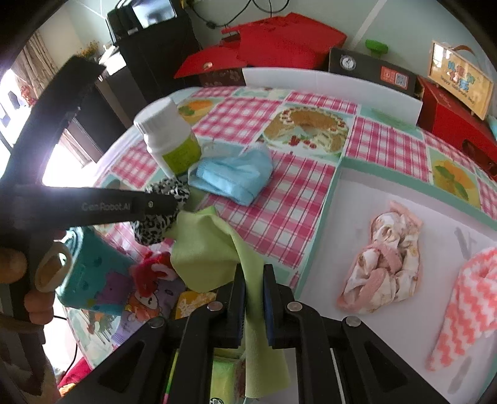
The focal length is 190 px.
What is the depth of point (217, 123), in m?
0.287
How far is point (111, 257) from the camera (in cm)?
13.7
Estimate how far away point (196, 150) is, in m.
0.213
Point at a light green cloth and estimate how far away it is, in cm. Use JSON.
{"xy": [207, 249], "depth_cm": 11.8}
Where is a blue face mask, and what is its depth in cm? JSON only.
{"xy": [235, 177], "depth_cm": 18.7}
